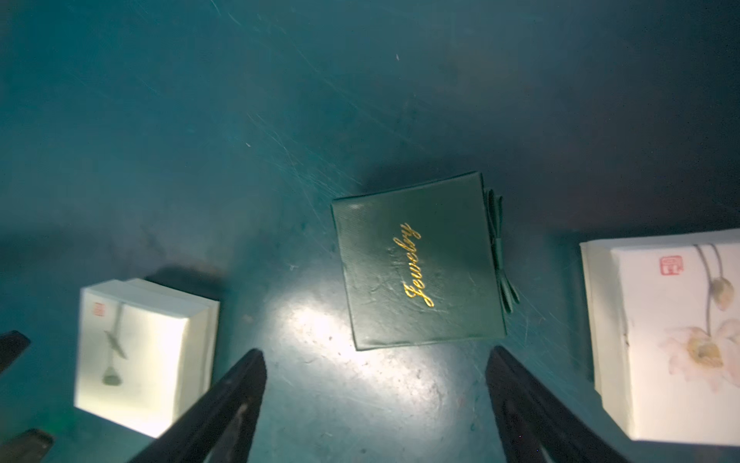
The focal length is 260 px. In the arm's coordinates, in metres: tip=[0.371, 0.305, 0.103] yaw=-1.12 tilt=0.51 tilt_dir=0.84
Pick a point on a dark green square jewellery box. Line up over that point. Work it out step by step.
Dark green square jewellery box: at (430, 290)
Spot straight below the gripper: (398, 319)
Error right in the picture ≈ 0.017 m
Error up in the picture ≈ 0.017 m
Picture right, in the arm's axes = (cos(yaw), sin(yaw)) = (cos(-1.12), sin(-1.12)) = (0.436, -0.900)
Picture up, in the arm's axes = (-sin(yaw), cos(yaw)) = (0.900, 0.436)
Move = error right · picture right + error up · picture up = 0.017 · (0.436, -0.900) + 0.017 · (0.900, 0.436) = (0.023, -0.008) m
New position = tip + move = (0.371, 0.305) + (0.023, -0.008) = (0.394, 0.297) m
Length of the move = √(0.023² + (-0.008)²) = 0.024 m
Lined up to begin with (within 0.02 m)? 0.024 ≥ 0.02, so no
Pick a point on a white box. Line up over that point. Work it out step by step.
White box: at (147, 326)
Spot straight below the gripper: (398, 319)
Error right in the picture ≈ -0.175 m
Error up in the picture ≈ -0.017 m
Picture right, in the arm's axes = (cos(yaw), sin(yaw)) = (cos(-1.12), sin(-1.12)) = (0.436, -0.900)
Picture up, in the arm's axes = (-sin(yaw), cos(yaw)) = (0.900, 0.436)
Move = error right · picture right + error up · picture up = -0.175 · (0.436, -0.900) + (-0.017) · (0.900, 0.436) = (-0.092, 0.150) m
New position = tip + move = (0.371, 0.305) + (-0.092, 0.150) = (0.279, 0.455) m
Length of the move = √((-0.092)² + 0.150²) = 0.176 m
Lined up to begin with (within 0.02 m)? 0.176 ≥ 0.02, so no
